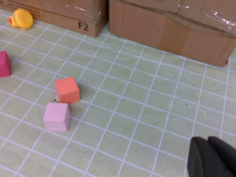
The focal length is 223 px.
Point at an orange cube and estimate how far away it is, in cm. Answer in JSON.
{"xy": [67, 89], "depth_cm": 40.4}
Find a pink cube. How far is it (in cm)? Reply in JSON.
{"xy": [57, 116], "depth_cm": 37.2}
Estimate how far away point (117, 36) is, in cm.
56.0
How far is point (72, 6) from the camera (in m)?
0.51
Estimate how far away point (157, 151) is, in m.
0.38
